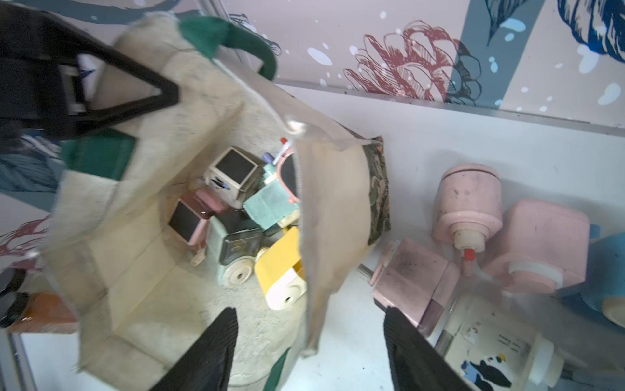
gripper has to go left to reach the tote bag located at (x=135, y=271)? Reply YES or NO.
YES

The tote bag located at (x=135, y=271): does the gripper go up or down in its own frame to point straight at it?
Shift down.

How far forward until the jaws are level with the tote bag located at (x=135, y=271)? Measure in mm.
Something like 133mm.

